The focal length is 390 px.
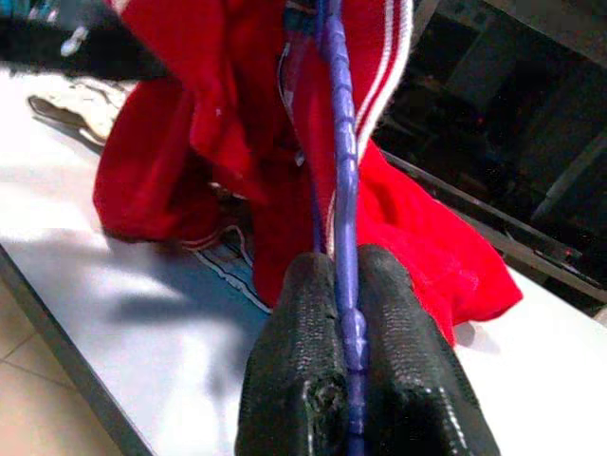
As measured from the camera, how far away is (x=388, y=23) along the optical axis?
0.339ft

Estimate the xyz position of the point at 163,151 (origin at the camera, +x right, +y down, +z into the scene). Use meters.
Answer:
(-0.078, -0.040, 0.209)

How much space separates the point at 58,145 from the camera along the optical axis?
0.30 metres

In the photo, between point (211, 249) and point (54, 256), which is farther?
point (211, 249)

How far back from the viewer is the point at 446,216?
0.32 metres

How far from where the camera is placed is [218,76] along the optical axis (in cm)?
15.1

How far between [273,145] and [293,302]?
0.12 m

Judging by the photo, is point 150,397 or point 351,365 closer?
point 351,365

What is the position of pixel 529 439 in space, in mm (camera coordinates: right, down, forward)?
(146, 140, 249)

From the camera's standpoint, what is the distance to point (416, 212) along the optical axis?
0.932 ft

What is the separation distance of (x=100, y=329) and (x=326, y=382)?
0.16 meters

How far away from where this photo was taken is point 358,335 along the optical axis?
0.07 metres

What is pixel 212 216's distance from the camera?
26.5 centimetres

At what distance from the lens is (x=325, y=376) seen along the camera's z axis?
2.23 inches

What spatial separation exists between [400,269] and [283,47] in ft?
0.34

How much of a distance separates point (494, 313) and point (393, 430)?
0.30 m

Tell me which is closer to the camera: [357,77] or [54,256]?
[357,77]
